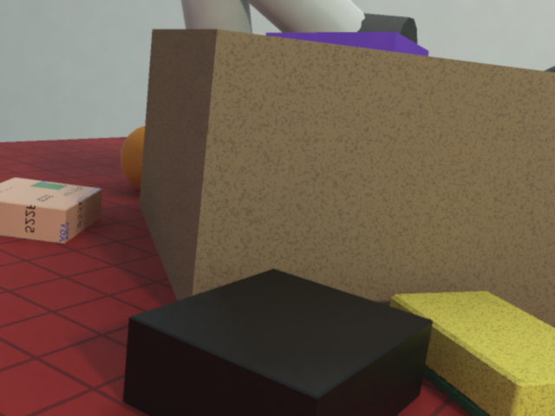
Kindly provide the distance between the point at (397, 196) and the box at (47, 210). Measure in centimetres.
roughly 27.0 centimetres
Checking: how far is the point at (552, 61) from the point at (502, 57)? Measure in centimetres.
roughly 18.6 centimetres
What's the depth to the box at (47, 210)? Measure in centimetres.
roughly 51.9 centimetres
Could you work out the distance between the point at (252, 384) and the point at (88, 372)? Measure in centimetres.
roughly 10.8 centimetres
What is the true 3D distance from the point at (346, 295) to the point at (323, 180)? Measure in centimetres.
roughly 7.4 centimetres
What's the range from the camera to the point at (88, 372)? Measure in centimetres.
roughly 33.2 centimetres
